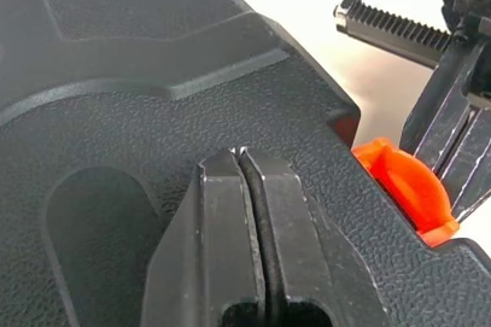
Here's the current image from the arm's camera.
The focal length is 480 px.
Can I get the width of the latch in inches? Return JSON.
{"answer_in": 0.4}
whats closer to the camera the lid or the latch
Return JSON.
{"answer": "latch"}
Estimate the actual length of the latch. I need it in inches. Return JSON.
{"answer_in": 1.1}
